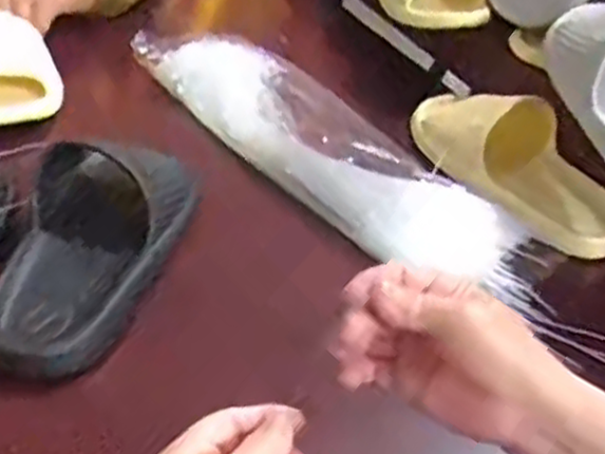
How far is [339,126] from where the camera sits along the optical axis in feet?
2.609

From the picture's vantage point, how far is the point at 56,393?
1.856 ft

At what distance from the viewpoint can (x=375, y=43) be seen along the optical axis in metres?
1.049

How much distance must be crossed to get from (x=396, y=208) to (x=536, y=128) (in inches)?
7.00

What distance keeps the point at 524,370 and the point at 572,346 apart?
0.598 feet

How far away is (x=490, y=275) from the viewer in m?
0.658

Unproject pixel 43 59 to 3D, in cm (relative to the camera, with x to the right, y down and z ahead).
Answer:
(-26.0, -16.9, 84.1)

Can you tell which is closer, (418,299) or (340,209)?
(418,299)

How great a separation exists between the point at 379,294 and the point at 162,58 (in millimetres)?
515

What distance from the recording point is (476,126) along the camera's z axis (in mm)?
727

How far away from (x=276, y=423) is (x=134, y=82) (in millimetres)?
556

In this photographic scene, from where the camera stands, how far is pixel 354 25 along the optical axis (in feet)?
3.521

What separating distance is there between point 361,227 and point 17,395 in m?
0.289

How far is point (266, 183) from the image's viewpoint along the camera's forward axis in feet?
2.508

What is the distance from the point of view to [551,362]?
0.429 metres

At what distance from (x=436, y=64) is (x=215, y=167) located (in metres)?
0.312

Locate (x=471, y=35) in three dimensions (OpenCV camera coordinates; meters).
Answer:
(0.176, -0.199, 0.849)

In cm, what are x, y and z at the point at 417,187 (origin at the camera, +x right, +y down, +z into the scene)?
(9.6, -3.3, 68.1)

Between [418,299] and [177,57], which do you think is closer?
[418,299]

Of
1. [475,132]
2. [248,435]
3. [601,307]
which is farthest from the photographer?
[475,132]

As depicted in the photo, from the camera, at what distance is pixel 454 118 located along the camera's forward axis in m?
0.763

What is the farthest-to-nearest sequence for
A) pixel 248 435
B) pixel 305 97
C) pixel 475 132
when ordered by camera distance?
pixel 305 97 → pixel 475 132 → pixel 248 435

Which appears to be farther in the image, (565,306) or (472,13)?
(472,13)
